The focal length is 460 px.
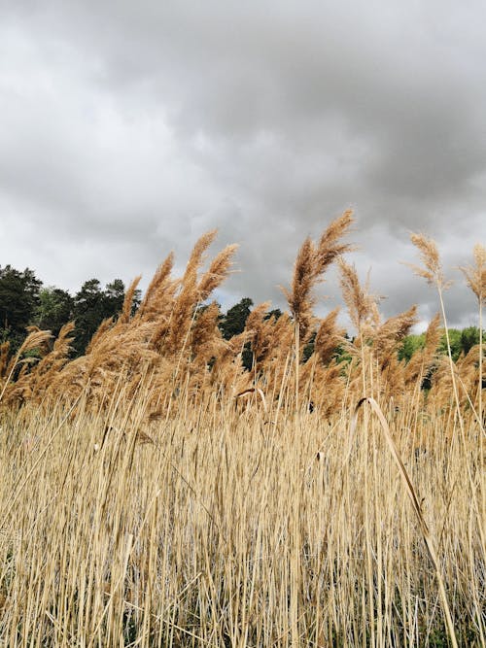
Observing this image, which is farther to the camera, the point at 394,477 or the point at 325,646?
the point at 394,477

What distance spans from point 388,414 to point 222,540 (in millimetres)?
1414

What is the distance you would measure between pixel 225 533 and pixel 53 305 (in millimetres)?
40989

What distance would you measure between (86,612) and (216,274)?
163 centimetres

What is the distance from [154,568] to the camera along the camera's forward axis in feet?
4.71

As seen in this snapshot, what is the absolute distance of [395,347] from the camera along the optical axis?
3268mm

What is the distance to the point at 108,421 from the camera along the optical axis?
5.19ft

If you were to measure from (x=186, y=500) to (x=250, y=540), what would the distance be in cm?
34

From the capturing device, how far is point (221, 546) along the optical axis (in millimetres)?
1683

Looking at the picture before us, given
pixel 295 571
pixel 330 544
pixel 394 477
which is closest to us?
pixel 295 571

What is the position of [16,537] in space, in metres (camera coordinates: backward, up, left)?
(-2.07, -0.97, 1.03)

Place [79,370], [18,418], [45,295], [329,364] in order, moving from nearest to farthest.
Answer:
[79,370] → [18,418] → [329,364] → [45,295]

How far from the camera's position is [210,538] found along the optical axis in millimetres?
2006

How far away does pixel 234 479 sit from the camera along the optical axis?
205 centimetres

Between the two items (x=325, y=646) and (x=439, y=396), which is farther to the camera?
(x=439, y=396)

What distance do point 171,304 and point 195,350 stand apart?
521mm

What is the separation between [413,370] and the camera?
4496mm

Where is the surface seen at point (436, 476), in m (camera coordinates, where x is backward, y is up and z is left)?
(-2.85, -0.95, -1.21)

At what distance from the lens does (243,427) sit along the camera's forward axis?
3322mm

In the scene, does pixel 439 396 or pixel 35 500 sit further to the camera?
pixel 439 396

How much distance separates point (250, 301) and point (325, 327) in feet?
49.7

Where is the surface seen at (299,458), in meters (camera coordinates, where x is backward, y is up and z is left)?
(-1.47, -0.43, -0.18)

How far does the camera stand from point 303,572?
158 centimetres
